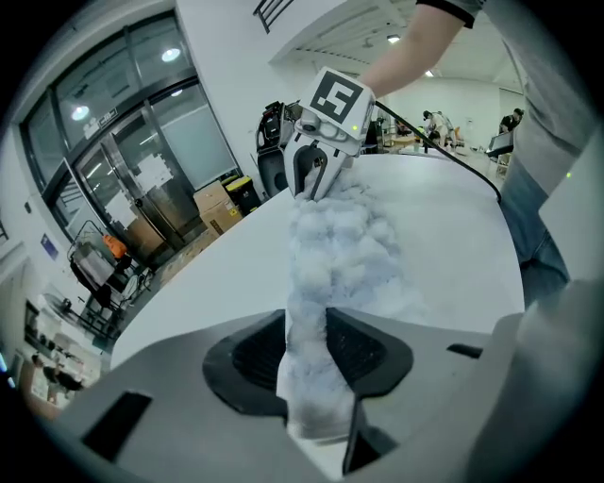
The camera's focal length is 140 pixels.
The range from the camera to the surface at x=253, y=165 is 226 centimetres.
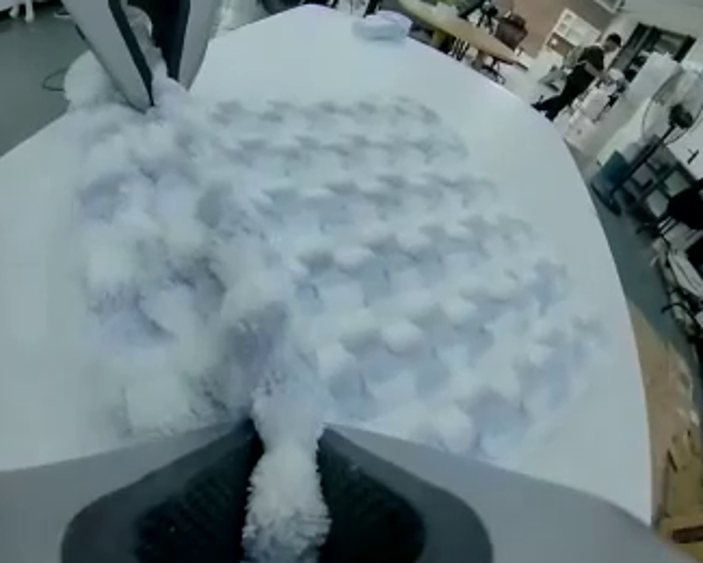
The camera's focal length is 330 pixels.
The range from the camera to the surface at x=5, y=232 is 13 centimetres.
